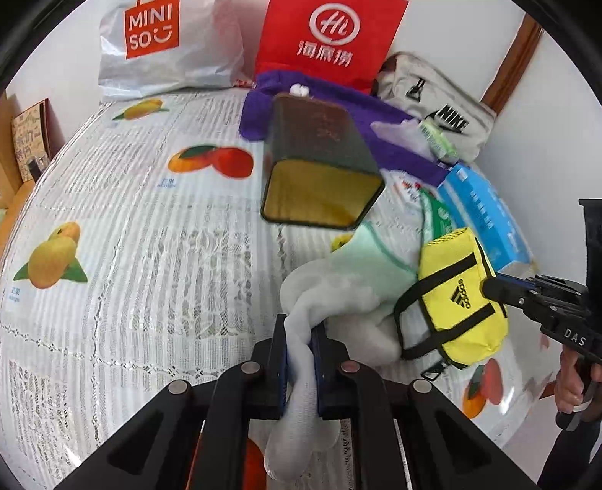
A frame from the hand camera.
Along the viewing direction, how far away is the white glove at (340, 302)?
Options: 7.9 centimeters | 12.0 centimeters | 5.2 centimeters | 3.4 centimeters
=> 12.0 centimeters
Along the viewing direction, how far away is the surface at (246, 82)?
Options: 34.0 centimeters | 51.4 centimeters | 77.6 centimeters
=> 34.0 centimeters
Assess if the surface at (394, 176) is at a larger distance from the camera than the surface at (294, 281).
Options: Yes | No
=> Yes
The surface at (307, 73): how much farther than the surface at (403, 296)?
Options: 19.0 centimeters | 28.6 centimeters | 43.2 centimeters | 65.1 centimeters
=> 19.0 centimeters
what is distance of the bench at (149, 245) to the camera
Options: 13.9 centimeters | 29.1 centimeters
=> 13.9 centimeters
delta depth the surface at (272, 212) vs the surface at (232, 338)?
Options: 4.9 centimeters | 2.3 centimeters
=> 4.9 centimeters
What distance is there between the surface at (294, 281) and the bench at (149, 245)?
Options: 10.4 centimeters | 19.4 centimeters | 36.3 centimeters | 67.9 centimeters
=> 10.4 centimeters
